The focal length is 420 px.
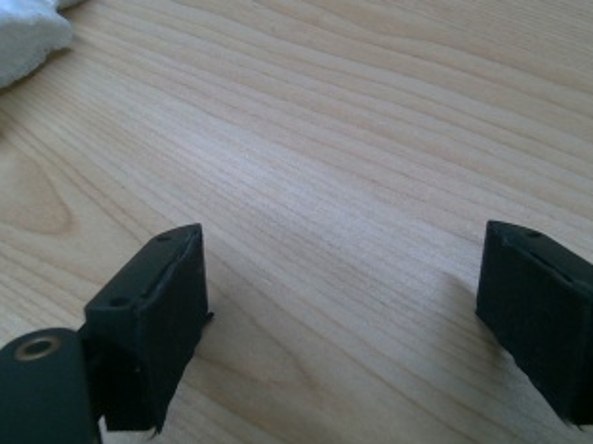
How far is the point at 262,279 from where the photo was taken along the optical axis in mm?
110

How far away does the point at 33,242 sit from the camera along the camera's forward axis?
4.59 inches

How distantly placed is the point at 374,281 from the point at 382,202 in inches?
0.96

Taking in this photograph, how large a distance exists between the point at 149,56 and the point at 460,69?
11.4cm

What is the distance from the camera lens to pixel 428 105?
0.140 metres

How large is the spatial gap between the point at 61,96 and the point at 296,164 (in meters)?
0.087

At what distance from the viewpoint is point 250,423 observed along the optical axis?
0.305 ft

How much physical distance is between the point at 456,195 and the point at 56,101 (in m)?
0.136

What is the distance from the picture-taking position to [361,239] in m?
0.115

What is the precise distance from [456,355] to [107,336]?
0.257ft

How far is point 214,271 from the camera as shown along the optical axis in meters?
0.112

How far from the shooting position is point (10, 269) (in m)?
0.113

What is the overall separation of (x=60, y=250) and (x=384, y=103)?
10.9 centimetres

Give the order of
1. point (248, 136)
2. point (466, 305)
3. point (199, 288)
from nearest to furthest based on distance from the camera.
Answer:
1. point (199, 288)
2. point (466, 305)
3. point (248, 136)

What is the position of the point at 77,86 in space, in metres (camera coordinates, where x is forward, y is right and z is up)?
(0.147, -0.077, 0.048)

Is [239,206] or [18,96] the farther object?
[18,96]

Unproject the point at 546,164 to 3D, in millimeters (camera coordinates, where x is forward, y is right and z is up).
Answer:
(127, 78, 18)

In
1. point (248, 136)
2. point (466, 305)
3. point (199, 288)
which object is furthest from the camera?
point (248, 136)

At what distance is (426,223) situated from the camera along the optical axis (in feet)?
0.384

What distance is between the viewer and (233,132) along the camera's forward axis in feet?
0.444

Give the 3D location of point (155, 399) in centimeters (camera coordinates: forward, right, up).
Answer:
(6.4, -2.2, -2.7)

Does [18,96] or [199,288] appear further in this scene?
[18,96]
